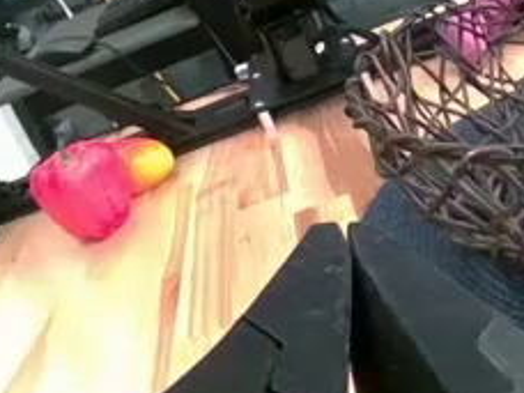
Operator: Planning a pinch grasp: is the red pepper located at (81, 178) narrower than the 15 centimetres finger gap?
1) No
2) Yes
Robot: 2
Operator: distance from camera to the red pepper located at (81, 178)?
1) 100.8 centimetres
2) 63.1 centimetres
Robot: 2
